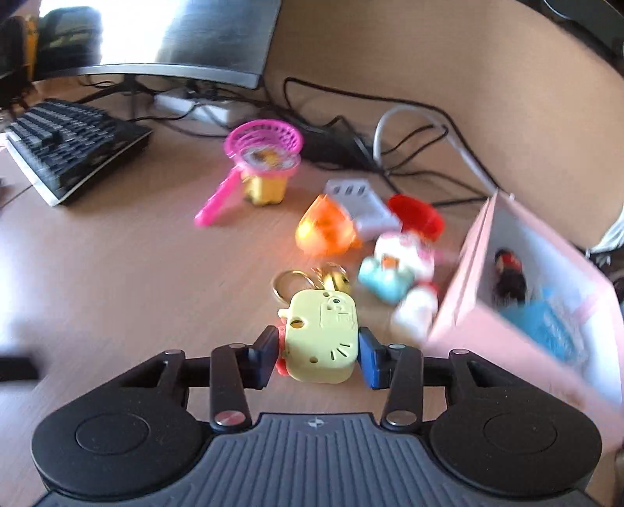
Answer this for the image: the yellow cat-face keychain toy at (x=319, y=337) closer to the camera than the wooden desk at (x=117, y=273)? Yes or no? yes
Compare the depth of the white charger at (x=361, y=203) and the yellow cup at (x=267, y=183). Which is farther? the white charger
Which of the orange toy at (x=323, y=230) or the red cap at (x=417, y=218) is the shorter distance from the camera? the orange toy
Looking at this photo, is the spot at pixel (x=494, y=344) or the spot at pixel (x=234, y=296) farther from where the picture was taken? the spot at pixel (x=234, y=296)
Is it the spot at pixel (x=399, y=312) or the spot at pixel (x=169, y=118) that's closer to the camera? the spot at pixel (x=399, y=312)
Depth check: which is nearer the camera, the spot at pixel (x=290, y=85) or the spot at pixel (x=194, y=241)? the spot at pixel (x=194, y=241)
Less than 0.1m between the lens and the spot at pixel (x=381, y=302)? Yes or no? no
